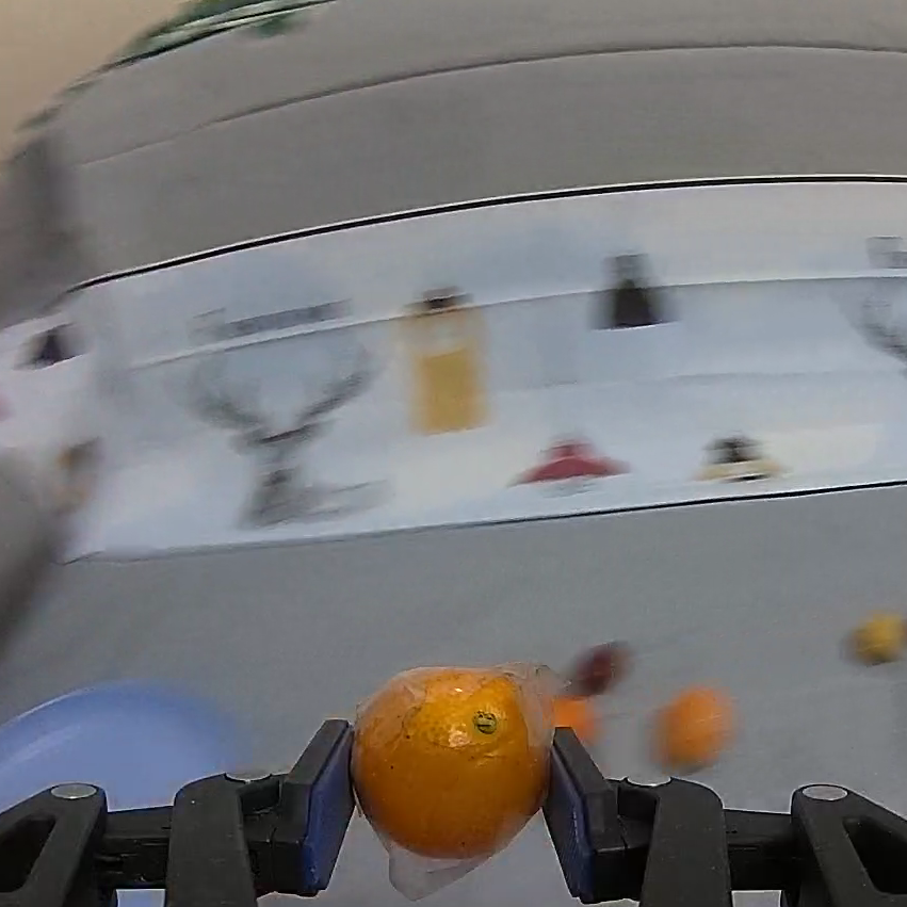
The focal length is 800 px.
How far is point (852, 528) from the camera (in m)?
0.506
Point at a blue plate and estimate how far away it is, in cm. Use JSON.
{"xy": [140, 744], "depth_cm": 42.5}
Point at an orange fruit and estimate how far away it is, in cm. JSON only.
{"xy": [448, 754], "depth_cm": 11.9}
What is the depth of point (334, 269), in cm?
66.4
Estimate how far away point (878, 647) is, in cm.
39.6
